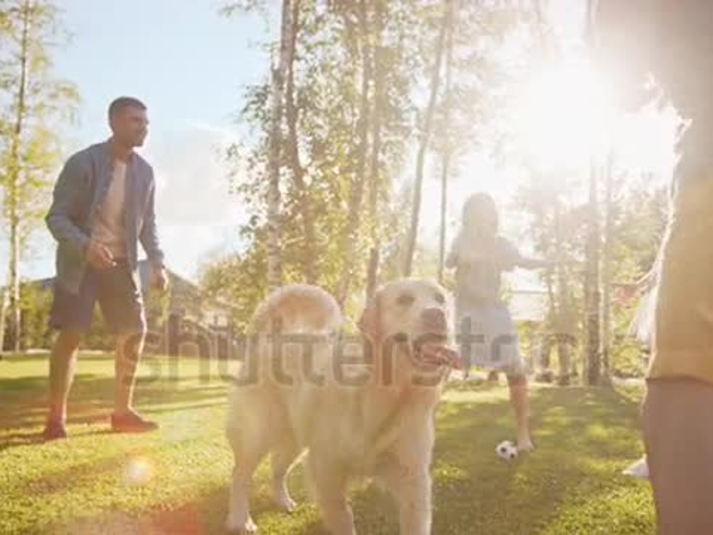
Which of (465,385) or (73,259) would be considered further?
(465,385)

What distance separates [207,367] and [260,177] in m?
7.00

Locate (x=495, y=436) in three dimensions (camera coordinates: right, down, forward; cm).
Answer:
(137, 167, 746)

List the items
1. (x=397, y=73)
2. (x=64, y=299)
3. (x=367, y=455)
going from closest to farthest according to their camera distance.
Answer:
(x=367, y=455)
(x=64, y=299)
(x=397, y=73)

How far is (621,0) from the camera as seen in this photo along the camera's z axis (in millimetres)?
1636

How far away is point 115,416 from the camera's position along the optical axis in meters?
7.48

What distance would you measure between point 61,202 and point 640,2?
6.08 m

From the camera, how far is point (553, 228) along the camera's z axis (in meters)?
30.9

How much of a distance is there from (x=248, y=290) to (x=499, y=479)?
17.8m

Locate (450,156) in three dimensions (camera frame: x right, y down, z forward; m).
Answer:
(3.12, -3.65, 24.98)

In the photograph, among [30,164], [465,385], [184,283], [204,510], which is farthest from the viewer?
[184,283]

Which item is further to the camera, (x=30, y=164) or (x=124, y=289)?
(x=30, y=164)

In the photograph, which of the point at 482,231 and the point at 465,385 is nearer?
the point at 482,231

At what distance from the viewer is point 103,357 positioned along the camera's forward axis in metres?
34.1

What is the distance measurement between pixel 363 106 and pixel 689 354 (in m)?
20.8

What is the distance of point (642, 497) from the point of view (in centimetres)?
468

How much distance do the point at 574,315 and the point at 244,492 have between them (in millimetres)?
30931

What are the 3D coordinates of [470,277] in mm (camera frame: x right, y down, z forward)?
(1035, 88, 6886)

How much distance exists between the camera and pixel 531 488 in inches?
196

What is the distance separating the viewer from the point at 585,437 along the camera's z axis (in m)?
7.37

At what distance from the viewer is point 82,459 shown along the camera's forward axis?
18.9 feet

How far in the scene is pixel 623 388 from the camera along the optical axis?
55.8ft

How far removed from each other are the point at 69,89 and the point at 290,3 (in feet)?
55.3
